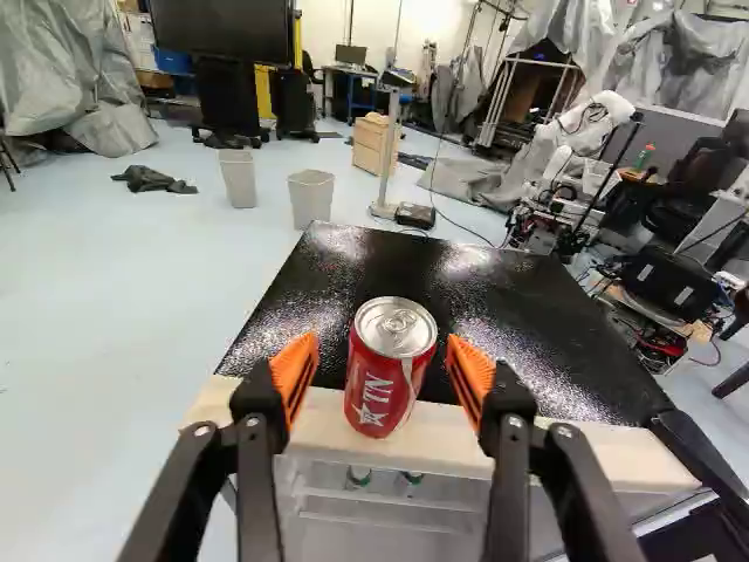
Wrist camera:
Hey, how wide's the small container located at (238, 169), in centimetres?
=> 23
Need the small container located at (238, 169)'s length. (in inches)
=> 17
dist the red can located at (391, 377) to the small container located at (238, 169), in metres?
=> 2.41
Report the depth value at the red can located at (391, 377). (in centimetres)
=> 18
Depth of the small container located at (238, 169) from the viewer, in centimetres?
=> 209
